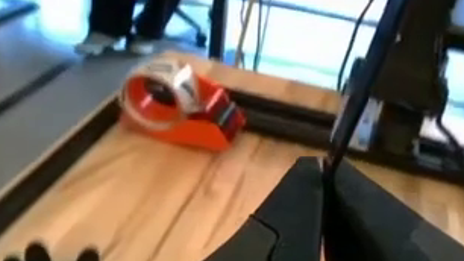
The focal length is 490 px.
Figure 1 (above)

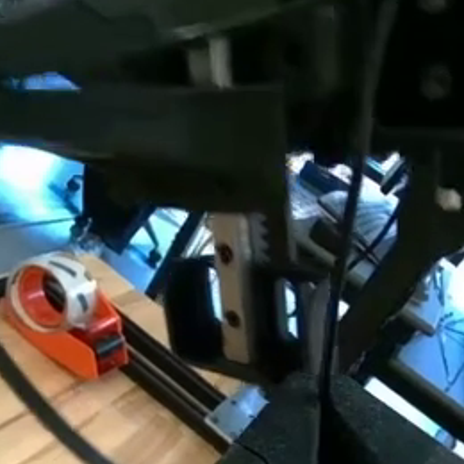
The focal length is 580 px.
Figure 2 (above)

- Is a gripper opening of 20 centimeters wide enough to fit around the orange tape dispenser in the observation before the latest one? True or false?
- True.
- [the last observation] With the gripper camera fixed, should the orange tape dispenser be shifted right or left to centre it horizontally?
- Right.
